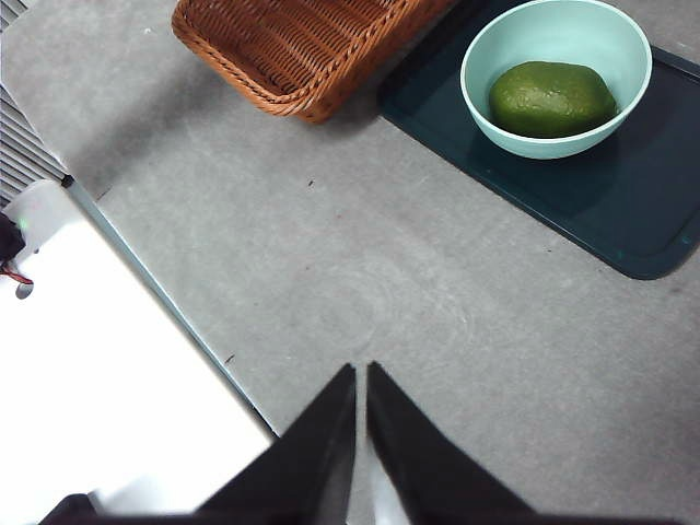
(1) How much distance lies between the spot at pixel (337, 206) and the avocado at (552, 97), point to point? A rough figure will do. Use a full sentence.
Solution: A straight line from the spot at pixel (337, 206) to the avocado at (552, 97) would be 0.18 m long.
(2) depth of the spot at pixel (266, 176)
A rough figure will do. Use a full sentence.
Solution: Relative to the camera, the spot at pixel (266, 176) sits at a depth of 0.43 m.
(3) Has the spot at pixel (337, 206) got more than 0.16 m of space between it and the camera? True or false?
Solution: True
